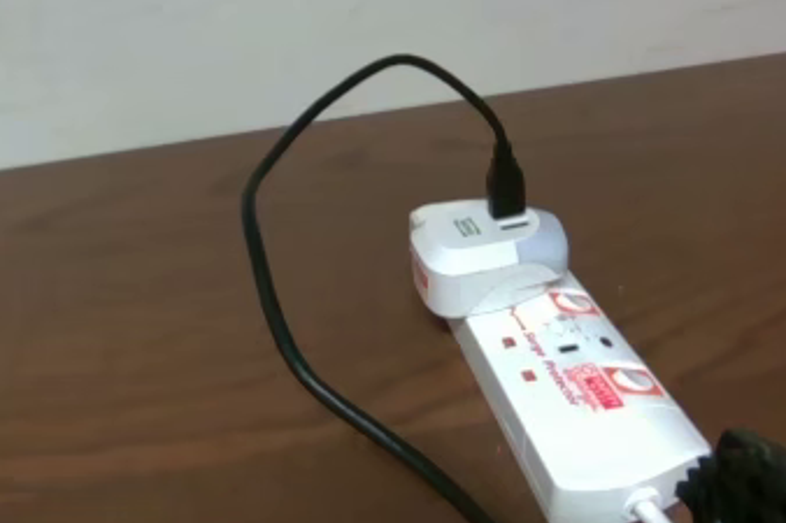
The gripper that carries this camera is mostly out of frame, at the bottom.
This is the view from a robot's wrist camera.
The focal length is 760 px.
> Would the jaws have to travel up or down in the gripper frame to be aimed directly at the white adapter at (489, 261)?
You'd move down.
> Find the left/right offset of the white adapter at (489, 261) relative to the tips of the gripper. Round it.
Just about 8 cm to the right.
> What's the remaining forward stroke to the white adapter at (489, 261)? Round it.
Around 23 cm to go.
